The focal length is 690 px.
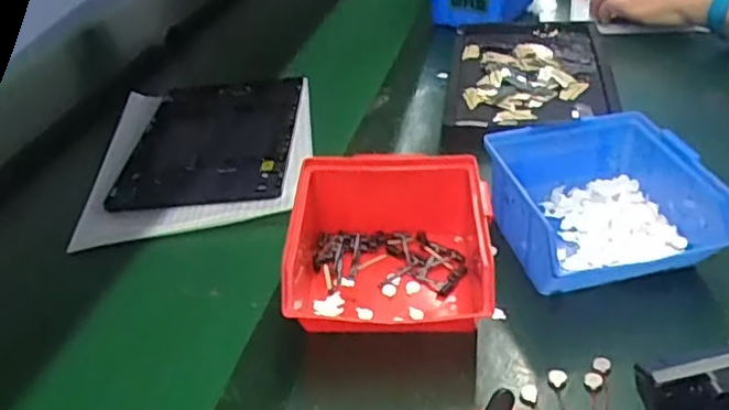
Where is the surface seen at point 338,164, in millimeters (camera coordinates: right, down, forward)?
(-18, -28, 477)

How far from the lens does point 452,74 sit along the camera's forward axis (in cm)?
73.3

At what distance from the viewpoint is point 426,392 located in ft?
1.283

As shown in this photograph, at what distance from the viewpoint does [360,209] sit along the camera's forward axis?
497 millimetres

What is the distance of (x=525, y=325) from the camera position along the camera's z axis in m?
0.431

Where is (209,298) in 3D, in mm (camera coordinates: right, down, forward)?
(-110, 66, 488)

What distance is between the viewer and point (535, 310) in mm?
443

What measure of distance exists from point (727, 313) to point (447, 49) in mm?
456

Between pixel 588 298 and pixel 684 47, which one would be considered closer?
pixel 588 298

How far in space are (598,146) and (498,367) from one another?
0.201m

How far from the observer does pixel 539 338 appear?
0.421m

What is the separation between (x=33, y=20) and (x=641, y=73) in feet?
3.501

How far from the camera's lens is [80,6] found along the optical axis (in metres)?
1.250

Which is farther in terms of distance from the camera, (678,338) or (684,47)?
(684,47)

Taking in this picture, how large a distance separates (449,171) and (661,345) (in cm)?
17.2

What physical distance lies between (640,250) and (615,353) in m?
0.094

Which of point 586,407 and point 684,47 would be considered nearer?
point 586,407

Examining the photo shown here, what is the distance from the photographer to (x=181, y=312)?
1.587ft

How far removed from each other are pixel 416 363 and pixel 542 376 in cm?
7.3

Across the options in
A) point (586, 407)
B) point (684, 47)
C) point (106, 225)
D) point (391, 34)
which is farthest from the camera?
point (391, 34)

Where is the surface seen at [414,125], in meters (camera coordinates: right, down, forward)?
(0.047, -0.075, 0.645)

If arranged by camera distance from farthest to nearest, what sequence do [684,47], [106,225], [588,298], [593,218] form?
[684,47] → [106,225] → [593,218] → [588,298]

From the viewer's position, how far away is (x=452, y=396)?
392 millimetres
